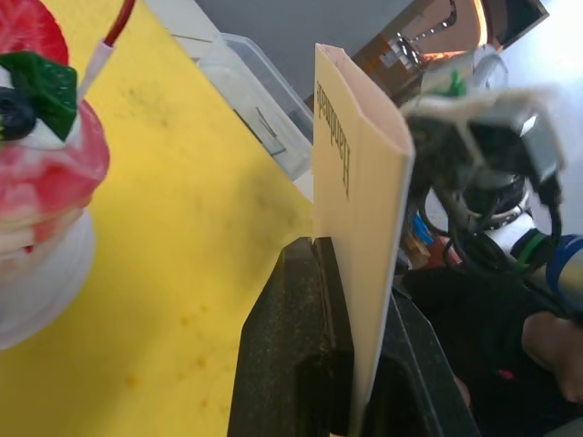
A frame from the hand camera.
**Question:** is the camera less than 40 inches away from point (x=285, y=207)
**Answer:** yes

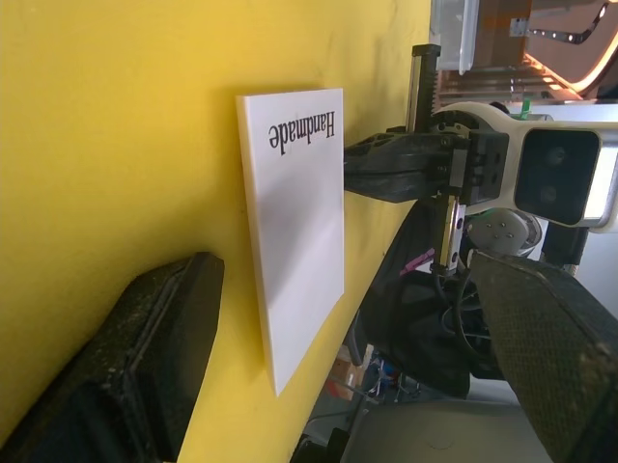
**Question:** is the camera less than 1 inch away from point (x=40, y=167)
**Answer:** no

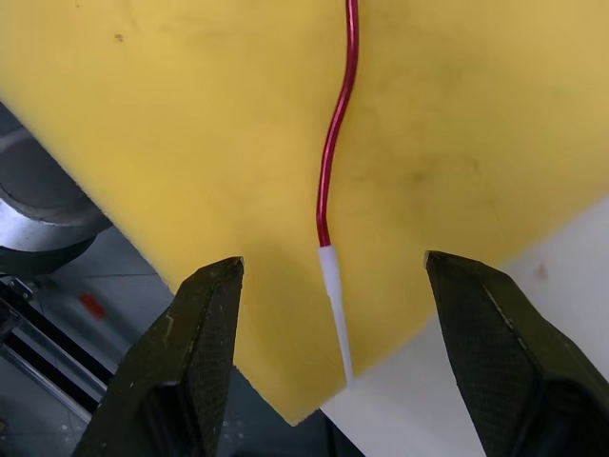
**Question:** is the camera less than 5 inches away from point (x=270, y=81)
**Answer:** yes

